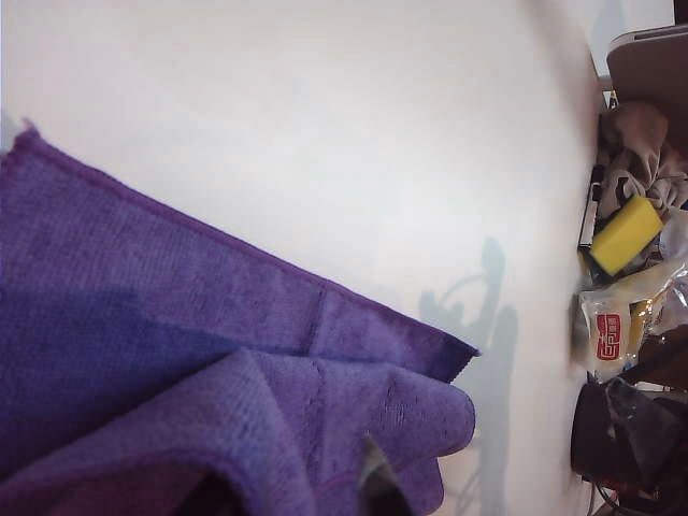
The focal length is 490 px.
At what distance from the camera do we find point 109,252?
150 millimetres

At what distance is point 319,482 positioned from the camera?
23.4 centimetres

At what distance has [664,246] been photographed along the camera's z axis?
29.33 inches

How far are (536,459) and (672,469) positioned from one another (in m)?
0.344

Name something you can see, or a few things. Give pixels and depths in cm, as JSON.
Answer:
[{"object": "cloth", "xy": [161, 300], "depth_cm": 16.5}, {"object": "yellow sponge", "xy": [627, 234], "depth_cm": 70.1}]

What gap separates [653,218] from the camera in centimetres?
70.0

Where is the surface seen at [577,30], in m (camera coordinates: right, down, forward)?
(0.274, -0.280, 0.599)

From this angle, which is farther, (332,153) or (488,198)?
(488,198)

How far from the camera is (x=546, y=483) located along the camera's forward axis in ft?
2.170

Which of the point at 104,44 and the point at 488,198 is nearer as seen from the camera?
the point at 104,44

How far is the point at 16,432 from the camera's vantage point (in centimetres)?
13.5

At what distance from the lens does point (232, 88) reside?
189 millimetres

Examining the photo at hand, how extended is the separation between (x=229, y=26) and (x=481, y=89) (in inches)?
9.73

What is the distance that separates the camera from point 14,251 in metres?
0.132

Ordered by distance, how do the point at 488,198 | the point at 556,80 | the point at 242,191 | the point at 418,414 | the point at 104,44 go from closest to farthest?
the point at 104,44 < the point at 242,191 < the point at 418,414 < the point at 488,198 < the point at 556,80

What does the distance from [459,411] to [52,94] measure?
0.266 m

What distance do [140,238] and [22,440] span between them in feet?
0.217

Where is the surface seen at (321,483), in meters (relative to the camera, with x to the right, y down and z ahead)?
(-0.015, 0.108, 0.236)
